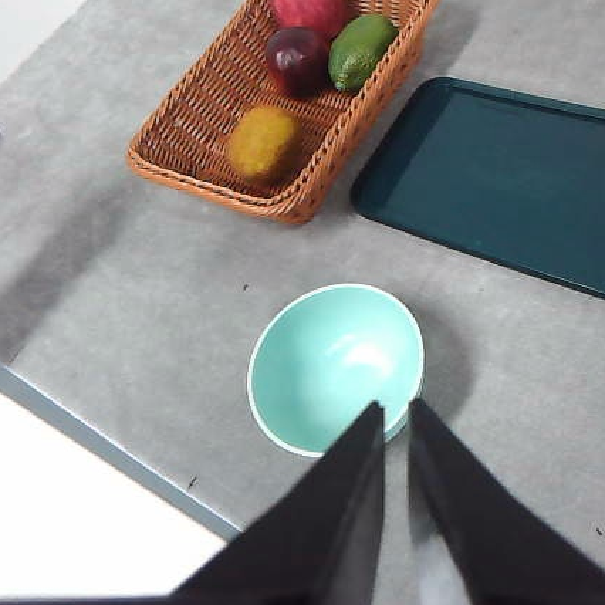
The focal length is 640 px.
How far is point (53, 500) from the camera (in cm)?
47.7
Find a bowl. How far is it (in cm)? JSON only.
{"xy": [338, 367], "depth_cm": 46.9}
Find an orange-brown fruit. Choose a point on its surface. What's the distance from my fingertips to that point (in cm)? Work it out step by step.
Where the fingertips would meet: pixel (398, 421), depth ≈ 12.3 cm
Orange-brown fruit: pixel (264, 141), depth ≈ 54.1 cm
Ahead = object depth - fingertip depth = 54.1 - 12.3 = 41.8 cm
Right of the fingertips ≈ -11.0 cm
Down from the fingertips ≈ -13.7 cm
Distance = √(ahead² + right² + down²) = √(41.8² + (-11.0)² + (-13.7)²) = 45.3 cm
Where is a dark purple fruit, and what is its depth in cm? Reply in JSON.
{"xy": [297, 60], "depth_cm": 57.5}
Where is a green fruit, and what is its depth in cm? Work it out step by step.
Pixel: (361, 51)
Opposite edges: (334, 85), (381, 14)
Span in pixels = √((381 - 334)² + (85 - 14)²) = 85 px
Real span ≈ 7.7 cm
Distance = focal length × real span / span in pixels = 640 × 7.7 / 85 = 58.0 cm
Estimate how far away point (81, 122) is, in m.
0.708
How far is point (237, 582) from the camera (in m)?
0.068
